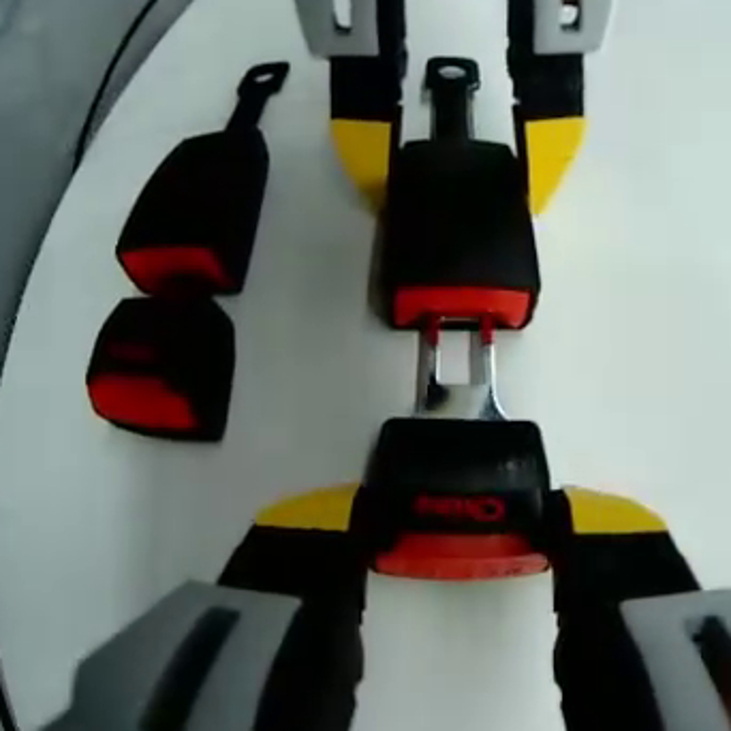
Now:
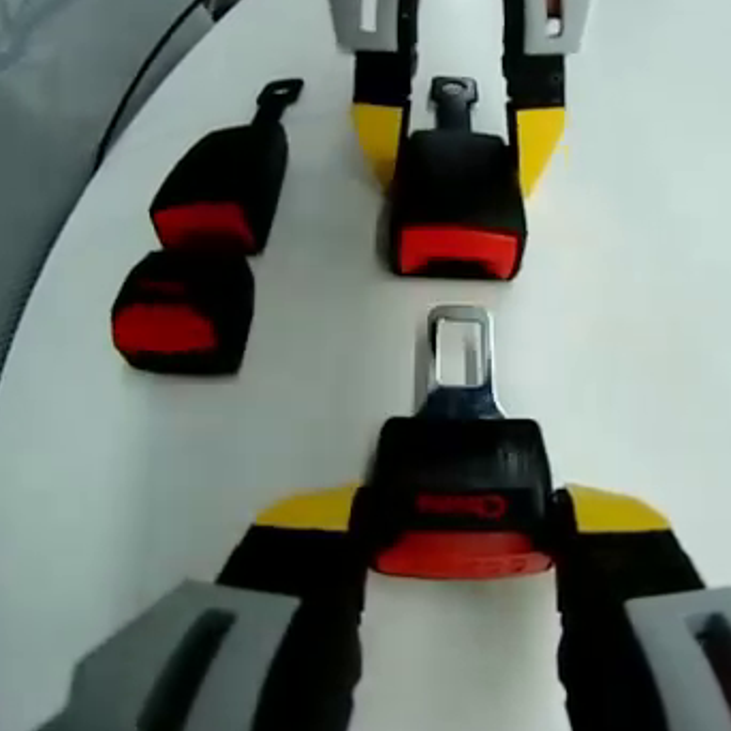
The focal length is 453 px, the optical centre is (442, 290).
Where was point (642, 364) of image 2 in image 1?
[654, 425]
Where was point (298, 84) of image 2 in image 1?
[283, 68]
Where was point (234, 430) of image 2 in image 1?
[224, 496]
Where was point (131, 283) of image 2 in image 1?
[102, 345]
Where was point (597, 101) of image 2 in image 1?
[619, 91]
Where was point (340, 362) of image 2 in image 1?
[330, 425]
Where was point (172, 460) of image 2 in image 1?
[165, 523]
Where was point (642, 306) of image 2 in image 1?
[660, 356]
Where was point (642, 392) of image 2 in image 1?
[651, 457]
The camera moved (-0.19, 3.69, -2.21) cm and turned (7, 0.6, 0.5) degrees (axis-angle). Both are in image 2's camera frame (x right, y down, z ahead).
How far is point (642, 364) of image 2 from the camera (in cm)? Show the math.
Same point in image 1: (654, 425)
Lens distortion: too large to triangulate
Depth ≈ 16.1 cm
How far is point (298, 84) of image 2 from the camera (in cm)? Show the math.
Same point in image 1: (283, 68)
Lens distortion: too large to triangulate
Depth ≈ 26.5 cm
